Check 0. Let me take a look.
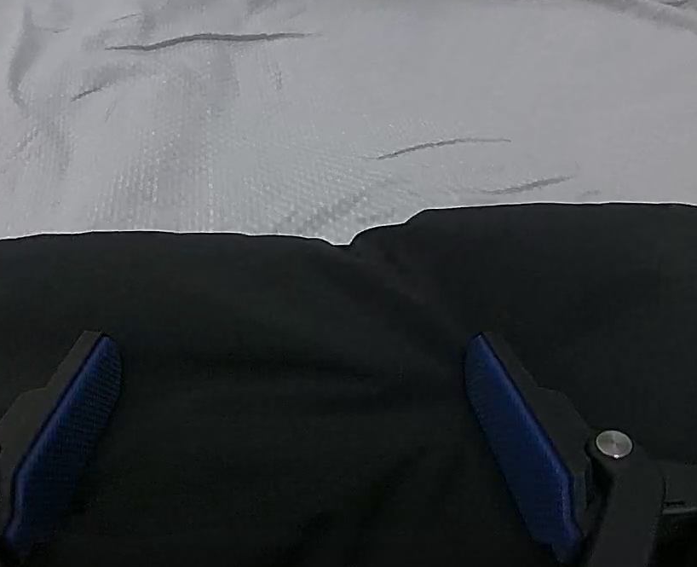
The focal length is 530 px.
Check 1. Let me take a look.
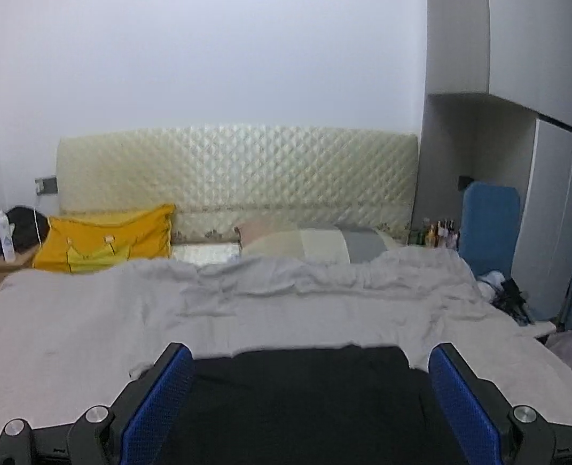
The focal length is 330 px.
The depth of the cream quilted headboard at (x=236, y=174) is 144.8 cm.
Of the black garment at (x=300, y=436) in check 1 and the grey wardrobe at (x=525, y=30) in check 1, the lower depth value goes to the black garment.
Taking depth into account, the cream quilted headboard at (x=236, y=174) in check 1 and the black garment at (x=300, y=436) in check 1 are 122.3 cm apart.
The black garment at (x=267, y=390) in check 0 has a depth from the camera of 12.0 cm.
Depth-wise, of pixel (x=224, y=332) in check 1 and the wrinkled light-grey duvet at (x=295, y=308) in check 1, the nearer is pixel (x=224, y=332) in check 1.
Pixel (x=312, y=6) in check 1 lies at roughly 132.8 cm from the camera.
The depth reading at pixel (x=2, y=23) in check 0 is 38.4 cm.
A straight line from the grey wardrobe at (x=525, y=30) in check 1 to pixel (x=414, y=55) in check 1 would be 63.0 cm long.
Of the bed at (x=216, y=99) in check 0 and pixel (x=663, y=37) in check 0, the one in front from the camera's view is the bed at (x=216, y=99) in check 0.
